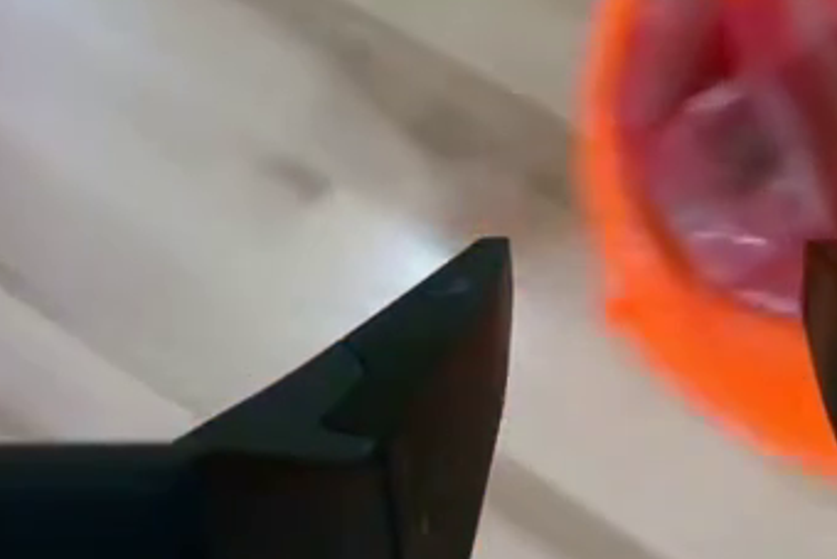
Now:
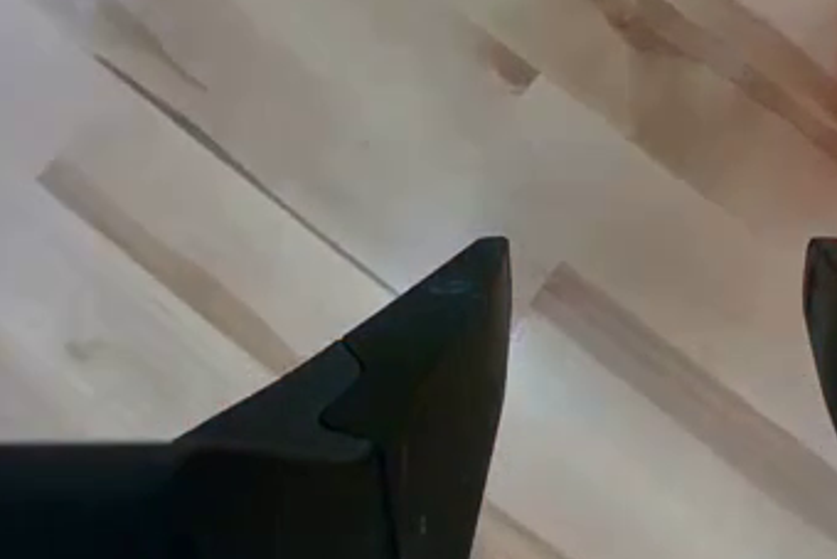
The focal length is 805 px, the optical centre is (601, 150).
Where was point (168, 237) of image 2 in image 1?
out of view
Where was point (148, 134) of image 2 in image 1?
out of view
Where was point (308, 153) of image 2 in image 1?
[102, 280]
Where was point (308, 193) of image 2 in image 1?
[106, 320]
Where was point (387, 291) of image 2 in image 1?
[195, 411]
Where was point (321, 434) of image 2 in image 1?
on the gripper
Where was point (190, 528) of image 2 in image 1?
on the gripper
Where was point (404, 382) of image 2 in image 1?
on the gripper
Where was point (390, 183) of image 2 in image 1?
[188, 304]
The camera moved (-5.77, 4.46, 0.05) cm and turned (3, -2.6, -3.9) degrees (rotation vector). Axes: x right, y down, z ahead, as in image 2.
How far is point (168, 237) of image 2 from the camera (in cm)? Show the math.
In image 1: out of view, so can't triangulate
Estimated depth ≈ 26.4 cm
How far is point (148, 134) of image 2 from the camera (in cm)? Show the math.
In image 1: out of view, so can't triangulate
Estimated depth ≈ 26.6 cm
